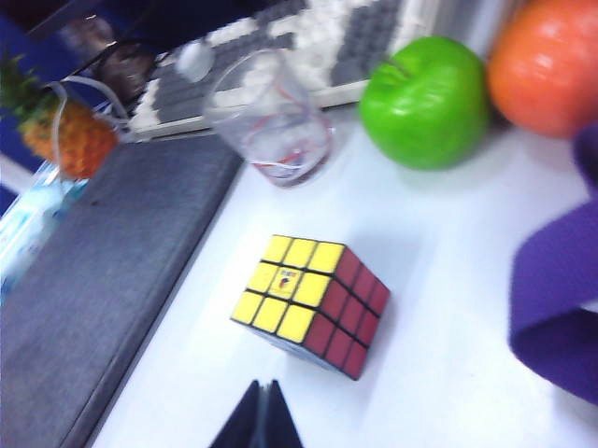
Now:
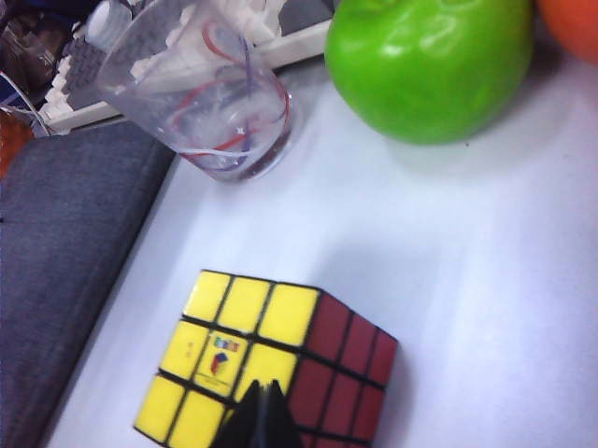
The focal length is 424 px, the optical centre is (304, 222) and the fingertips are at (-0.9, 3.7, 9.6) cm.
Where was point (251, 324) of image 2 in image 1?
[304, 263]
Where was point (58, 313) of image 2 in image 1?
[153, 269]
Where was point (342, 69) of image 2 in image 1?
[369, 118]
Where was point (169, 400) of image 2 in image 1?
[253, 303]
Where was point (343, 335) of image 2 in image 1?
[356, 274]
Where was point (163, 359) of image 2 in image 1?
[250, 283]
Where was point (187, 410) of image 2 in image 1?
[264, 307]
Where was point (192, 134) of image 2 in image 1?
[260, 150]
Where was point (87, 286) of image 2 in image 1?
[175, 252]
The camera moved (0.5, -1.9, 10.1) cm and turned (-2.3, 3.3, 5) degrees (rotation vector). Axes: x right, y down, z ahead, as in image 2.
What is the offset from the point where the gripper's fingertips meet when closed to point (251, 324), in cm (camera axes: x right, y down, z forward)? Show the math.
In image 1: (304, 263)
Lens distortion: small
Without the rotation = (304, 263) rotated by (2.3, -3.3, -5) degrees = (282, 247)
Parallax in y = 247 - 324 = -77 px
Pixels from centre = 247 - 222 = 25 px
Depth = (focal length × move down - pixels from centre × move ahead) / parallax = (424 × (-1.9) - 25 × 10.1) / (-77) = (-805.6 - 252.5) / (-77) = -1058.1 / (-77) = 13.7 cm
Right of the camera = (x - centre x) × depth / focal length = (251 - 304) × 13.7 / 424 = -1.7 cm
Down from the camera = (y - centre y) × depth / focal length = (324 - 222) × 13.7 / 424 = 3.3 cm
From the fingertips = (right, down, depth) - fingertips = (-1.7, 3.3, 13.7) - (-0.9, 3.7, 9.6) = (-0.8, -0.4, 4.1) cm
Would closing now pinch that exact spot? no
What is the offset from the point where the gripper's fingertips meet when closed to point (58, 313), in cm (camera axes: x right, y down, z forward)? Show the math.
In image 1: (153, 269)
Lens distortion: small
Without the rotation = (153, 269) rotated by (2.3, -3.3, -5) degrees = (130, 267)
Parallax in x = 130 - 58 = 72 px
Pixels from centre = 130 - 304 = -174 px
Depth = (focal length × move right - pixels from centre × move ahead) / parallax = (424 × 0.5 - (-174) × 10.1) / 72 = (212 - (-1757.4)) / 72 = 1969.4 / 72 = 27.4 cm
Right of the camera = (x - centre x) × depth / focal length = (58 - 304) × 27.4 / 424 = -15.9 cm
Down from the camera = (y - centre y) × depth / focal length = (313 - 222) × 27.4 / 424 = 5.9 cm
From the fingertips = (right, down, depth) - fingertips = (-15.9, 5.9, 27.4) - (-0.9, 3.7, 9.6) = (-15.0, 2.2, 17.8) cm
Would closing now pinch that exact spot? no
